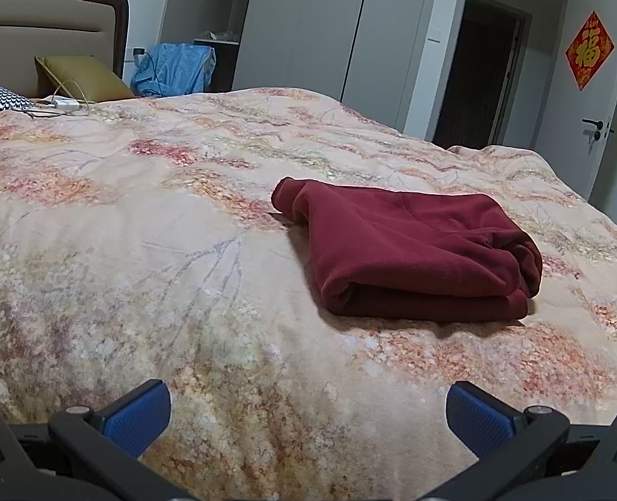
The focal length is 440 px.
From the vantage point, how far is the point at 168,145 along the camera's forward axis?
743mm

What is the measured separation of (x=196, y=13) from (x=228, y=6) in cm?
52.1

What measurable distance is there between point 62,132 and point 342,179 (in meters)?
0.527

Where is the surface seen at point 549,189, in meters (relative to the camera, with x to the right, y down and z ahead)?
(0.686, -0.184, 1.096)

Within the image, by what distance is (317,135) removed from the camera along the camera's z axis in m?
1.212

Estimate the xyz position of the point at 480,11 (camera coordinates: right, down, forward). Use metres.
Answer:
(1.789, -2.542, 3.805)

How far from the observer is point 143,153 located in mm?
684

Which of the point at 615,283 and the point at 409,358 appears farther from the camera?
the point at 615,283

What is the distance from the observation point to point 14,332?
26.7 centimetres

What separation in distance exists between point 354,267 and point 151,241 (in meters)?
0.178

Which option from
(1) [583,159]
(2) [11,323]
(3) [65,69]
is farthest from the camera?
(1) [583,159]

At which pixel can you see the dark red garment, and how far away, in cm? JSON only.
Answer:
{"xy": [412, 255], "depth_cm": 34.2}

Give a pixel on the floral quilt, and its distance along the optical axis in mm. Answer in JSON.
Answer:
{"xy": [100, 237], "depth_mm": 350}

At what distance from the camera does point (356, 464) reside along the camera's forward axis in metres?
0.231

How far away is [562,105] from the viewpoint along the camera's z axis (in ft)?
8.084

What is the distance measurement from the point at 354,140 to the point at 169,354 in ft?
3.754

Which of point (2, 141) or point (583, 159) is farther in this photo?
point (583, 159)

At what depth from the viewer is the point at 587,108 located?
7.062 ft

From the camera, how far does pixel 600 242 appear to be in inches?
28.81
